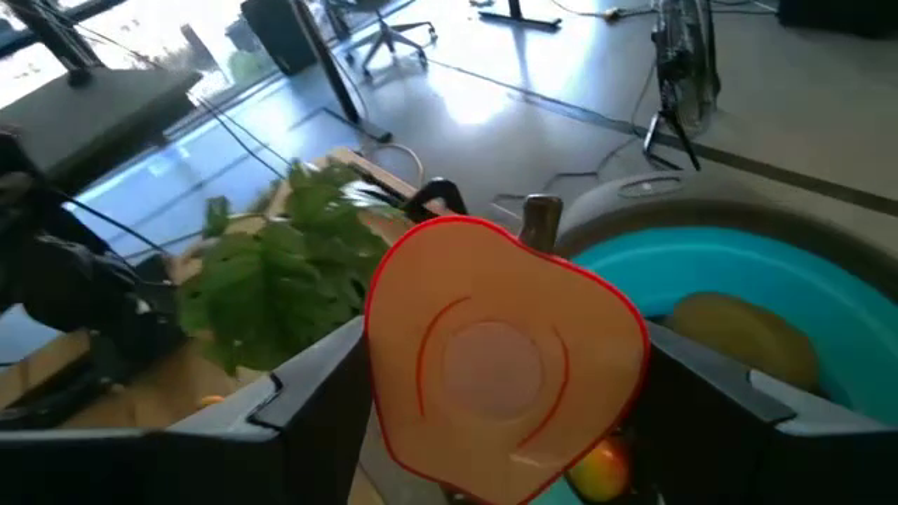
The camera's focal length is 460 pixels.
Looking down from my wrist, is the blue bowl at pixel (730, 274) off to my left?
no
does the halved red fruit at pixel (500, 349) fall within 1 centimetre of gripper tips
no
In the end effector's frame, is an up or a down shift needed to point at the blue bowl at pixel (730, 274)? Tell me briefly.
The gripper should go down.
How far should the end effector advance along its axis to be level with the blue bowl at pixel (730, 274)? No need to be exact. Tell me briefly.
12 centimetres forward.
